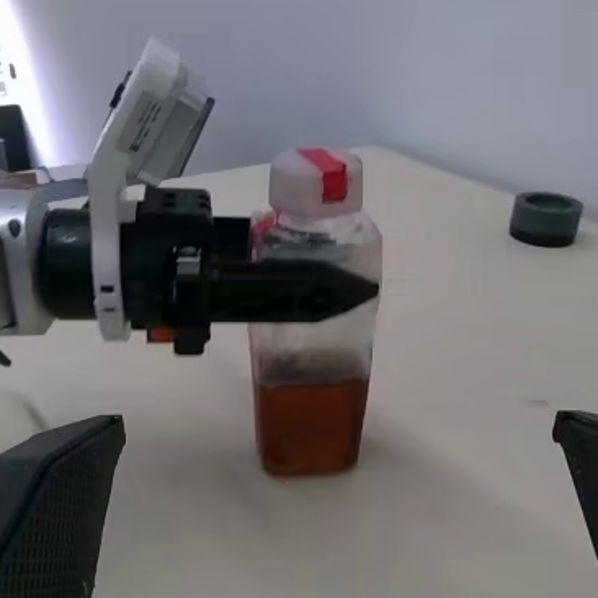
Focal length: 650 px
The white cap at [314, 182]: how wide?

40 mm

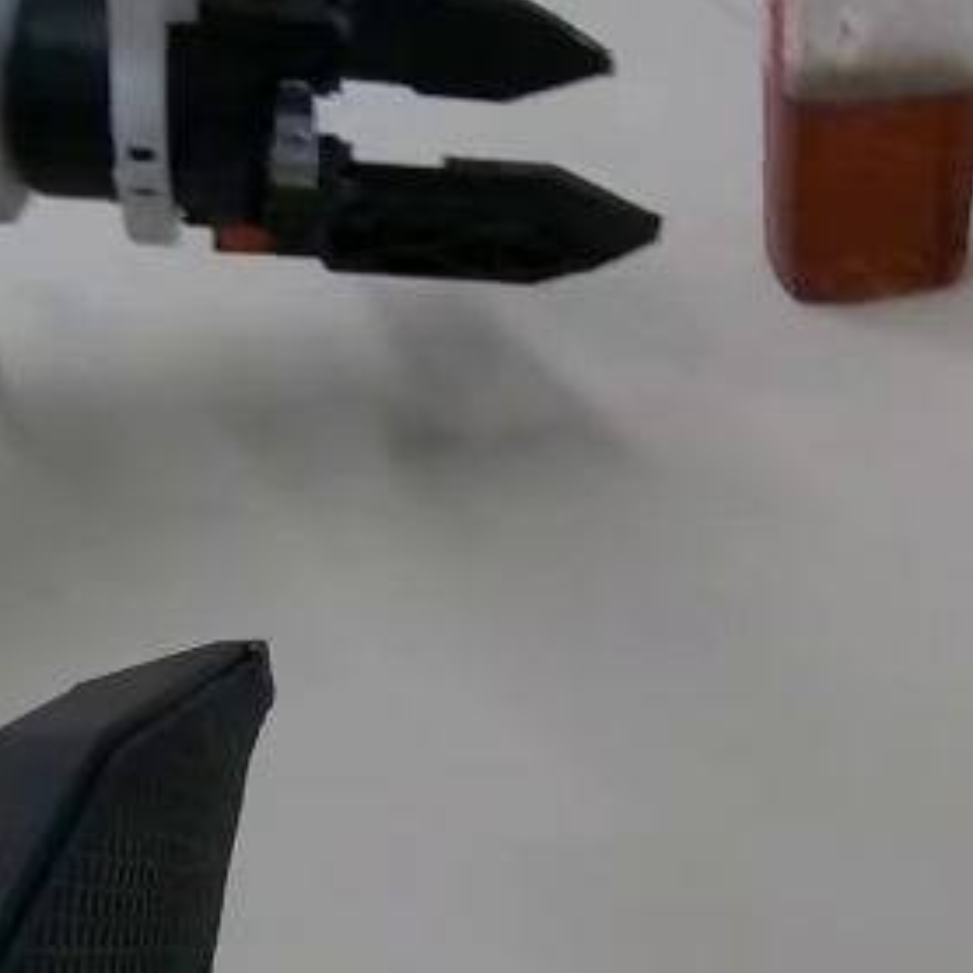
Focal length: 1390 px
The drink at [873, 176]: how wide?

56 mm

